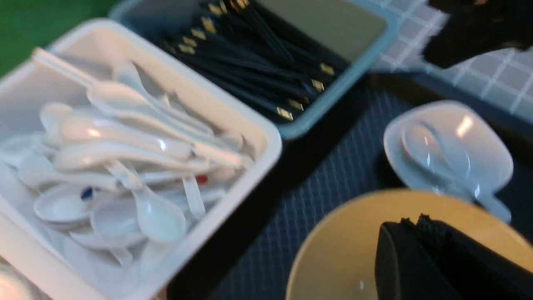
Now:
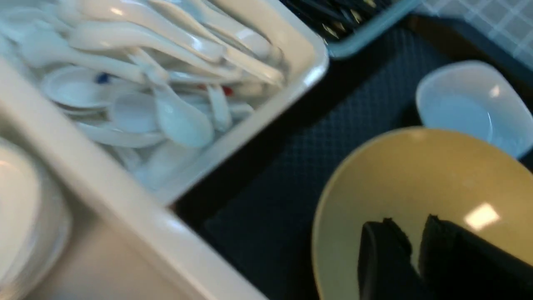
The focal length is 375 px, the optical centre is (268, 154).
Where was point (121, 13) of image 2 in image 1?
[96, 133]
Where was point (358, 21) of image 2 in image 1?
[319, 90]
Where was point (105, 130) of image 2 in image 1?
[94, 237]
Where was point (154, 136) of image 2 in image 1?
[137, 236]
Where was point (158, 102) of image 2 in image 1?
[137, 204]
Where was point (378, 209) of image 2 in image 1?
[359, 272]
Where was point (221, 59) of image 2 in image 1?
[191, 153]
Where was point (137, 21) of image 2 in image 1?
[111, 135]
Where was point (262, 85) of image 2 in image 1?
[232, 168]
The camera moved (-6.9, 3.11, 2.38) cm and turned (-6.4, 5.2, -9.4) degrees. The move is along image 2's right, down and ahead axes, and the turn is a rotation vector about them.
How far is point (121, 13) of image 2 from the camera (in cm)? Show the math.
Match in image 1: (96, 133)
Lens distortion: small
Corrected for the turn = (96, 133) rotated by (6.4, -5.2, 9.4) degrees = (59, 56)
Parallax in x = 59 - 121 = -62 px
Pixels from centre = 59 - 268 = -209 px
Depth = (focal length * move right - pixels from centre * move ahead) / parallax = (375 * (-6.9) - (-209) * 2.38) / (-62) = (-2587.5 - (-497.42)) / (-62) = -2090.08 / (-62) = 33.7 cm
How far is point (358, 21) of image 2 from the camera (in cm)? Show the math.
Match in image 1: (319, 90)
Lens distortion: small
Corrected for the turn = (319, 90) rotated by (6.4, -5.2, 9.4) degrees = (299, 54)
Parallax in x = 299 - 358 = -59 px
Pixels from centre = 299 - 268 = 31 px
Depth = (focal length * move right - pixels from centre * move ahead) / parallax = (375 * (-6.9) - 31 * 2.38) / (-59) = (-2587.5 - 73.78) / (-59) = -2661.28 / (-59) = 45.1 cm
